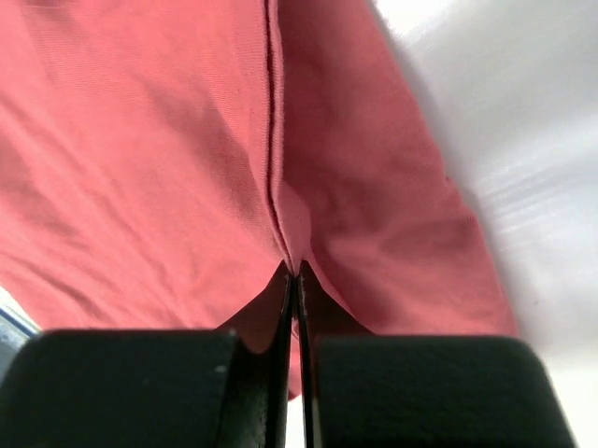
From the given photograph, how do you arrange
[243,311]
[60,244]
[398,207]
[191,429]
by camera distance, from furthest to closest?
[60,244] → [398,207] → [243,311] → [191,429]

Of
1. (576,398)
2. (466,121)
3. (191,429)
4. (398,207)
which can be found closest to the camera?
(191,429)

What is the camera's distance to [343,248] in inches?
6.21

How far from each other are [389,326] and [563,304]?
74mm

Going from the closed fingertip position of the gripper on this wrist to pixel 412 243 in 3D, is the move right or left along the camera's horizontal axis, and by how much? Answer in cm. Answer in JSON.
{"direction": "right", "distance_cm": 4.9}

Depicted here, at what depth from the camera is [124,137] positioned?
6.52 inches

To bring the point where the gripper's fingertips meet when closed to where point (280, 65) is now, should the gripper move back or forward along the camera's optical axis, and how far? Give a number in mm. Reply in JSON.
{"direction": "back", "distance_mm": 29}

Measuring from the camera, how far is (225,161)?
0.154 m

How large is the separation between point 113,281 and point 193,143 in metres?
0.142

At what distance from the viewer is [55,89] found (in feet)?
0.536

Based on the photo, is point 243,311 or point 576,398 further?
point 576,398

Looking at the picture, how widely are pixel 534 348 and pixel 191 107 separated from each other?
189 mm

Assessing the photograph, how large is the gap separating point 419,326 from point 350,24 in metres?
0.131

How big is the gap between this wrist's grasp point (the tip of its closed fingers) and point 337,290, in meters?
0.032

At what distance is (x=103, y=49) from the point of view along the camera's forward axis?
143mm

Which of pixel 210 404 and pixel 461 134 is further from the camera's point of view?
pixel 461 134

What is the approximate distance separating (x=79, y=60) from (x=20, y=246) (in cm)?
16.0

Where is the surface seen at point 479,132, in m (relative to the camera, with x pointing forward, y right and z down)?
(0.122, 0.060, -0.031)

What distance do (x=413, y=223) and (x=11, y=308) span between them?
38.7 centimetres

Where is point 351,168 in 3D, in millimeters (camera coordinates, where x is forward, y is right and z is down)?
(140, 20, -21)

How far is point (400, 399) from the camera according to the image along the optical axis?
30mm

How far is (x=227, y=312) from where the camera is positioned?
21.6cm

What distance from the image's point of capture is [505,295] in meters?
0.158

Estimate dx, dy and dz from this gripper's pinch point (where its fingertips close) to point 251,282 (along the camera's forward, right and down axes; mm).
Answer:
(44, -23, 13)

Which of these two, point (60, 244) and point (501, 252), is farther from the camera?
point (60, 244)

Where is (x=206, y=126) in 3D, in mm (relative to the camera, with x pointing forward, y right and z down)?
(149, -39, -40)

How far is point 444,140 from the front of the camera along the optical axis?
5.03 inches
